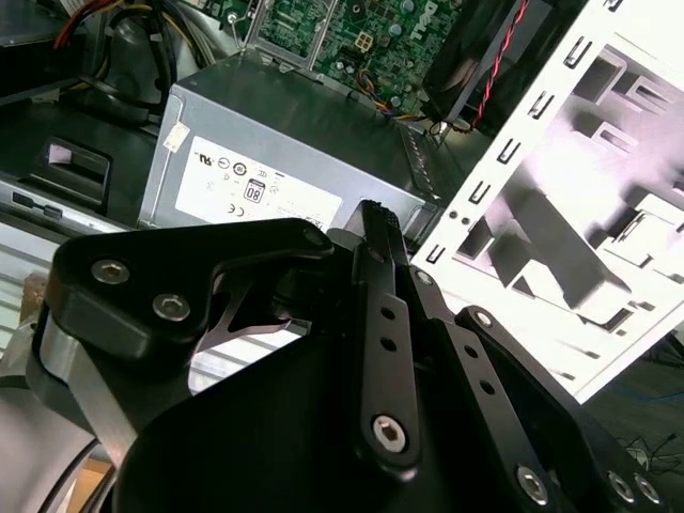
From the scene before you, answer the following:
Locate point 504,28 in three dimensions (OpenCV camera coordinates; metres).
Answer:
(0.066, -0.091, 0.169)

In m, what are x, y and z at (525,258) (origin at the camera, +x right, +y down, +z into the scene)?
(0.161, 0.003, 0.369)

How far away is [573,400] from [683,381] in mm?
2102

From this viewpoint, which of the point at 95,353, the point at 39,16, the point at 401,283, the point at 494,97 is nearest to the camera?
the point at 95,353

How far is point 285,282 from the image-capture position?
0.110 metres

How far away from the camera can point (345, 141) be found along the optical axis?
23.3 centimetres

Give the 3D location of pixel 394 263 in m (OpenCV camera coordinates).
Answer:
(0.016, 0.003, 0.127)

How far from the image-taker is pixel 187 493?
0.171ft

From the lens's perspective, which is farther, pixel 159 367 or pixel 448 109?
pixel 448 109

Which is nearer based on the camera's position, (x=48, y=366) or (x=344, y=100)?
(x=48, y=366)

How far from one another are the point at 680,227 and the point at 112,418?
46.0 cm

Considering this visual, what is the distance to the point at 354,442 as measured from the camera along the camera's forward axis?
0.060 metres

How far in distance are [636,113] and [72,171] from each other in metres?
0.399

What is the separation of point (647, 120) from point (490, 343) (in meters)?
0.336

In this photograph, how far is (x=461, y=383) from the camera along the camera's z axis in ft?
0.269

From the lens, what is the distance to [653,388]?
169.4 cm

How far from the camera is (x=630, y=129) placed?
1.118 feet

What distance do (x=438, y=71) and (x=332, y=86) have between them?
103 mm

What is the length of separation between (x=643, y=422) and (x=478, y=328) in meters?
2.244

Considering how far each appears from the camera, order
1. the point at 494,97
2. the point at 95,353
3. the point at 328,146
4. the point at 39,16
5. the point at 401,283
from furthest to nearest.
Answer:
the point at 39,16
the point at 328,146
the point at 494,97
the point at 401,283
the point at 95,353

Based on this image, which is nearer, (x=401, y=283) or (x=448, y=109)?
(x=401, y=283)

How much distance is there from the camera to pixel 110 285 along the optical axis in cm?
7.3

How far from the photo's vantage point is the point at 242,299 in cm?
10.3
